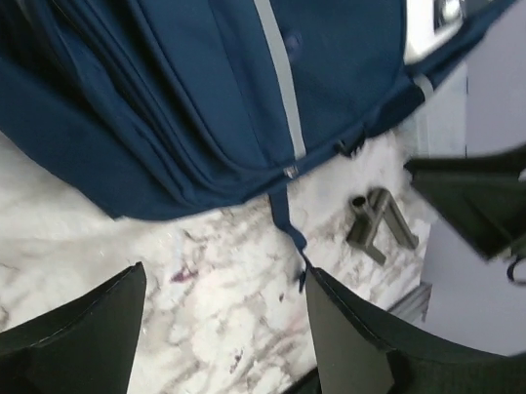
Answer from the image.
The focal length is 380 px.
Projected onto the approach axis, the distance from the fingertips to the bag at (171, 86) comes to 9 cm.
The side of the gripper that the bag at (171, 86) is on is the left.
